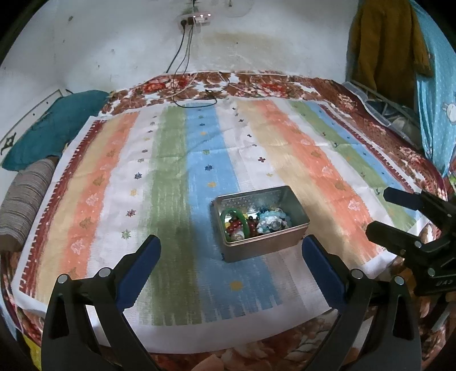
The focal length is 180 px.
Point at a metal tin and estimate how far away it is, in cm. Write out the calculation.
Position in the image: (249, 202)
Opposite edges: (253, 190), (269, 253)
Size in pixels = √((269 − 253)² + (253 − 190)²) = 65 px
True size ≈ 11.4 cm
Distance = focal length × true size / size in pixels = 180 × 11.4 / 65 = 31.6 cm
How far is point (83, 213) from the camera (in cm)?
31.4
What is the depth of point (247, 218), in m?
0.344
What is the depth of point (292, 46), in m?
0.831
